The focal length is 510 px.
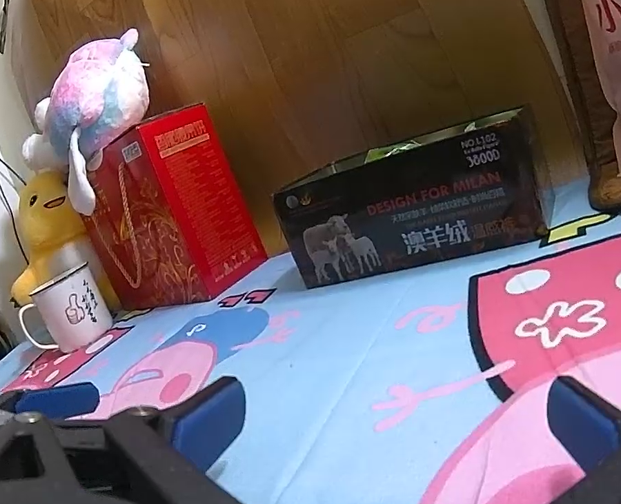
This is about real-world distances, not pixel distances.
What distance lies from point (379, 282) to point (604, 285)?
7.10 inches

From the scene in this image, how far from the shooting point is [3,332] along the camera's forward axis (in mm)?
848

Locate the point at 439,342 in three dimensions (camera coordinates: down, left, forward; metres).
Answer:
(0.048, -0.068, 0.263)

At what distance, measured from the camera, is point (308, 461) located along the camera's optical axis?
21.7 cm

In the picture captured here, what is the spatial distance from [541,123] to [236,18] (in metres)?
0.353

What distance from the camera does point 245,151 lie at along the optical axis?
614 mm

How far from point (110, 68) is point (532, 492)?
0.599 m

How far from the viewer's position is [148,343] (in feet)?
1.607

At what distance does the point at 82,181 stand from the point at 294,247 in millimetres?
278

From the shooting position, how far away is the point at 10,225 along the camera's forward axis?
888 millimetres

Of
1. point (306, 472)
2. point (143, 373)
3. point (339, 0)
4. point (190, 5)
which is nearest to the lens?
point (306, 472)

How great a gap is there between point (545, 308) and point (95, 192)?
53.5 cm

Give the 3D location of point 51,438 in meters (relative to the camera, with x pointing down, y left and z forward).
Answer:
(0.032, 0.047, 0.078)

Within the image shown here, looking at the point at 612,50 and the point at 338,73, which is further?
the point at 338,73

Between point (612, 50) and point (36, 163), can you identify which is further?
point (36, 163)

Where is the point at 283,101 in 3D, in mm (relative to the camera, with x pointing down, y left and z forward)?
(-168, 33, 562)

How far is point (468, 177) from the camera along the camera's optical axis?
0.342 metres

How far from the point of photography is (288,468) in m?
0.219

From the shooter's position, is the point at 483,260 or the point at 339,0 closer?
the point at 483,260

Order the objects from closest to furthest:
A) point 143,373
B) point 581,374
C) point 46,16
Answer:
point 581,374, point 143,373, point 46,16

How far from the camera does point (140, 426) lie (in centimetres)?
8.6

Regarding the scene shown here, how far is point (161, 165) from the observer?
52.1cm

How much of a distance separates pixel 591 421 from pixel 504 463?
0.260 ft
